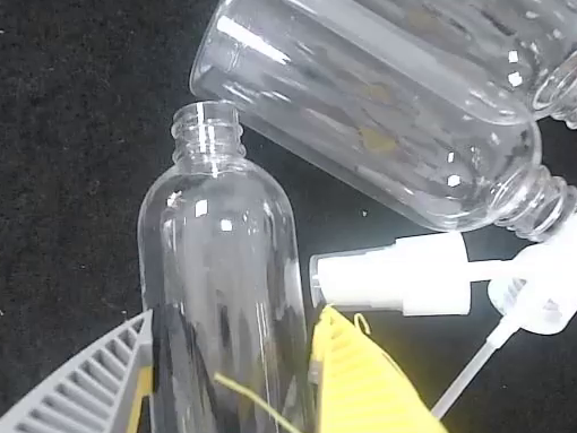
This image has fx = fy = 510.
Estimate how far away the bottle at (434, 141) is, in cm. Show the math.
True size ~ 11.6 cm
Endpoints: (216, 12), (564, 218)
Size in pixels = sqrt((564 - 216)**2 + (218 - 12)**2) = 404 px
Distance = focal length * true size / size in pixels = 510 * 11.6 / 404 = 14.6 cm
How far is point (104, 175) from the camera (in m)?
0.16
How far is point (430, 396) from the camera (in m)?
0.16
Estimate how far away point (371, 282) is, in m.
0.15
